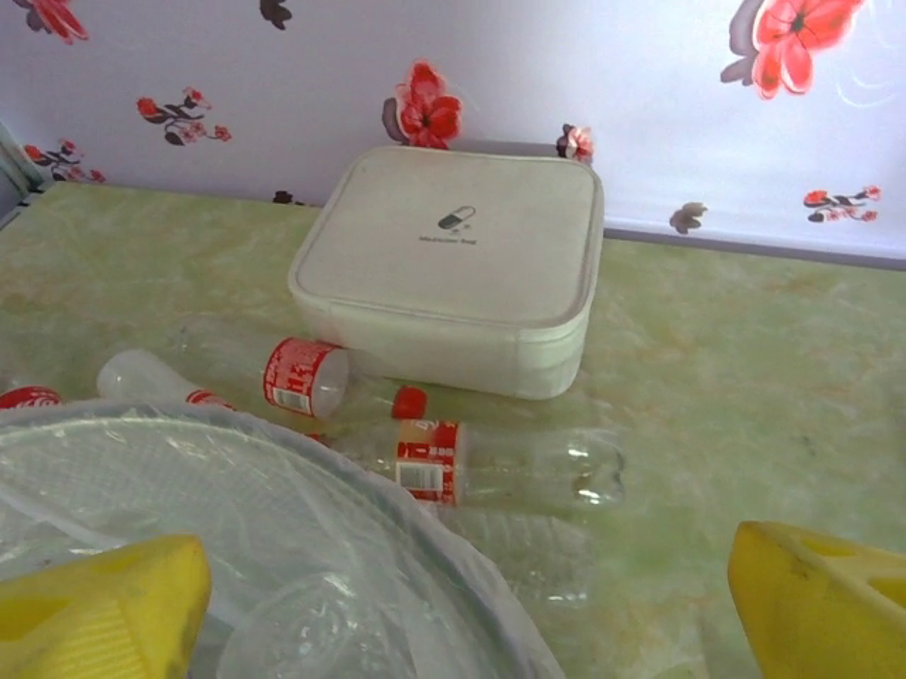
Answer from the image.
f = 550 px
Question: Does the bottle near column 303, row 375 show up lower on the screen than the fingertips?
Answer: No.

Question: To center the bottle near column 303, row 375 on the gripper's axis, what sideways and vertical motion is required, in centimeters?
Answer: In the gripper's own frame, pointing the fingers straight at the bottle near column 303, row 375 calls for a shift of 12.5 centimeters to the left and 13.8 centimeters down.

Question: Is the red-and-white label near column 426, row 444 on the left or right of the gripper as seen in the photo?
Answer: For alignment with the red-and-white label near column 426, row 444, the direction of travel is left.

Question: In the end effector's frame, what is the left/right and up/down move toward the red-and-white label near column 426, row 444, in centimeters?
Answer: To line the gripper up with the red-and-white label near column 426, row 444 in its own frame, it should move 2.3 centimeters to the left and 16.0 centimeters down.

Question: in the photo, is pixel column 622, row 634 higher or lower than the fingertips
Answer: Pixel column 622, row 634 is lower in the photo.

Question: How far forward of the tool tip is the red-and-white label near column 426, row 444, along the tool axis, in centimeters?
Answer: The gripper's remaining advance to be level with the red-and-white label near column 426, row 444 is 25.7 centimeters.

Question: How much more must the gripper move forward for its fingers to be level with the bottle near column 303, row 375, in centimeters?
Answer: The gripper's remaining advance to be level with the bottle near column 303, row 375 is 31.9 centimeters.

